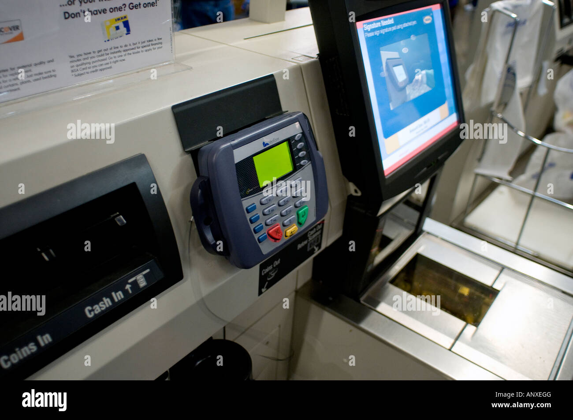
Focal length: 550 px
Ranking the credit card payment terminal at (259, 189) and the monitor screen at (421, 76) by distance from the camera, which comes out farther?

My answer is the monitor screen.

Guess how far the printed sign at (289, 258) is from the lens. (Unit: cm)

Close to 80.9 cm.

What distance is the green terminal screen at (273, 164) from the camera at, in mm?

The depth is 690 mm.

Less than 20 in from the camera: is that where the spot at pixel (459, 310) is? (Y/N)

N

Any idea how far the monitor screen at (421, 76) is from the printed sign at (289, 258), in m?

Around 0.352 m.

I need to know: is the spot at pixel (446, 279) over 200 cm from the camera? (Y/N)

N

